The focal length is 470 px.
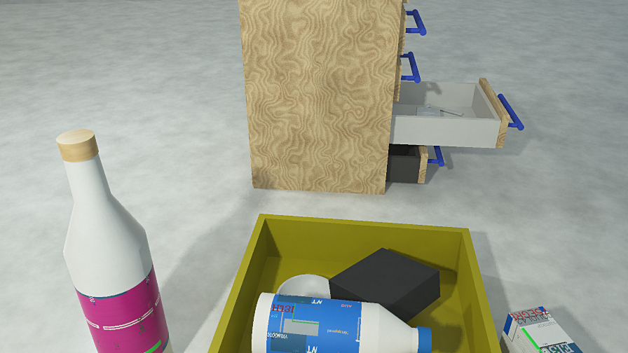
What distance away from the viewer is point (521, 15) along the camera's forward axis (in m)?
2.158

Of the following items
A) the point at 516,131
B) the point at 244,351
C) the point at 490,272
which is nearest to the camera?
the point at 244,351

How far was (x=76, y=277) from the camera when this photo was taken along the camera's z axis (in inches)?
17.48

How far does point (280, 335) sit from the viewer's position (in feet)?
1.550

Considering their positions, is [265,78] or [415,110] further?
[415,110]

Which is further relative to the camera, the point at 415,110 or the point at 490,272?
the point at 415,110

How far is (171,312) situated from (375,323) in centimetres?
29.9

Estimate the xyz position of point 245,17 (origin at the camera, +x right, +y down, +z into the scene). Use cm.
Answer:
(-10.6, -24.7, 73.4)

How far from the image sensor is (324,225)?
681mm

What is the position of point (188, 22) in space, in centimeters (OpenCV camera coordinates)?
(-53.8, -66.1, 203.6)

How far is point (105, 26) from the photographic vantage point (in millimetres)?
1981

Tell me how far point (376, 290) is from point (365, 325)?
98 mm

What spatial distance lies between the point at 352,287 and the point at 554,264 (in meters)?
0.345

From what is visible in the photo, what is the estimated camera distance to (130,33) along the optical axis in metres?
1.874

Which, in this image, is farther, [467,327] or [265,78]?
[265,78]

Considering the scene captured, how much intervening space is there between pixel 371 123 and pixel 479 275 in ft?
1.067

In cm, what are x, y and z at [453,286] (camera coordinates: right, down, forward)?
(19.7, 15.5, 67.0)

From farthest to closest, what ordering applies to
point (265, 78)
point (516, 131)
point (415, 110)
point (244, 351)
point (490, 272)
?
1. point (516, 131)
2. point (415, 110)
3. point (265, 78)
4. point (490, 272)
5. point (244, 351)

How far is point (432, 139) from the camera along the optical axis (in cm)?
83.7

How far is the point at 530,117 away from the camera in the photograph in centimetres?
118.2

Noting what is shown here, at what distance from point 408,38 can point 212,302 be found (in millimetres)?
1450

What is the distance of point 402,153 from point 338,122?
22.7 cm

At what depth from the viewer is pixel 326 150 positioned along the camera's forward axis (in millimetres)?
841
